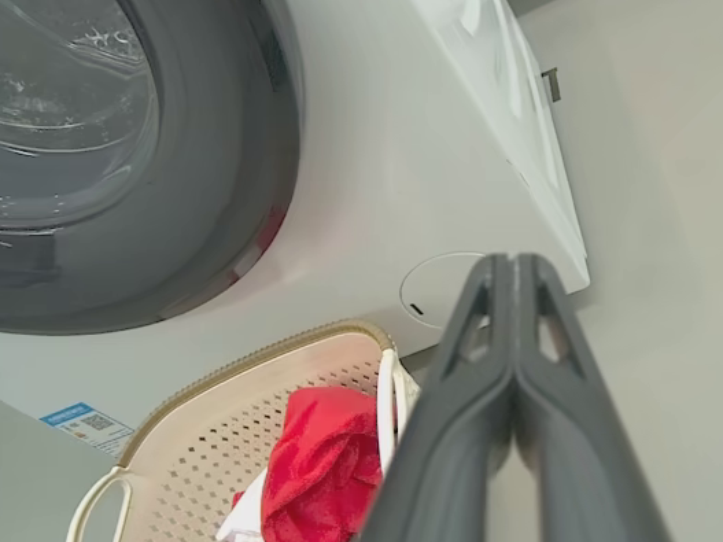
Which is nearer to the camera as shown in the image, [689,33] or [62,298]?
[62,298]

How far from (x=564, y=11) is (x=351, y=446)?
2.559 ft

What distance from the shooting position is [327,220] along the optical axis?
554mm

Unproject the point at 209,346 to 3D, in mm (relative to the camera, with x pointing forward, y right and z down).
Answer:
(671, -140, 68)

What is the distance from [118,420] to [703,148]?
0.686m

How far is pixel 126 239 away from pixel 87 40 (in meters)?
0.141

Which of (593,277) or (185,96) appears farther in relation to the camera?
(593,277)

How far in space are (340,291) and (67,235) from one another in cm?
21.4

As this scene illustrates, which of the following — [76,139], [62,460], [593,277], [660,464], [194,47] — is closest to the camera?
[194,47]

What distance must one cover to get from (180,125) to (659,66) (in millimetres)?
612

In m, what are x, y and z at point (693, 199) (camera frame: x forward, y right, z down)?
(0.636, 0.332, -0.074)

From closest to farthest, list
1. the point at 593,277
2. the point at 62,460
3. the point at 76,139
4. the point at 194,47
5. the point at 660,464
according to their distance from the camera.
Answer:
the point at 194,47 < the point at 660,464 < the point at 76,139 < the point at 593,277 < the point at 62,460

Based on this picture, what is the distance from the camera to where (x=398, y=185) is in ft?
1.728

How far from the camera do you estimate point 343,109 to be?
482 millimetres

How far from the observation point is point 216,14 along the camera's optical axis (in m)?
0.397

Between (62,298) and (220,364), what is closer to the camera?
(62,298)

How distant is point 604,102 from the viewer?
2.685ft

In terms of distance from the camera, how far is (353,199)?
1.767 ft

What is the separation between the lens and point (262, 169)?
468 mm

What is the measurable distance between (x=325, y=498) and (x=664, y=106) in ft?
1.882

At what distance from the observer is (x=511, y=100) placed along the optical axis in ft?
1.972

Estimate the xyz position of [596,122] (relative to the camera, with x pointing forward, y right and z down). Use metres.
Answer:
(0.802, 0.288, -0.187)

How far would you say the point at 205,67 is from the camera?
427 mm
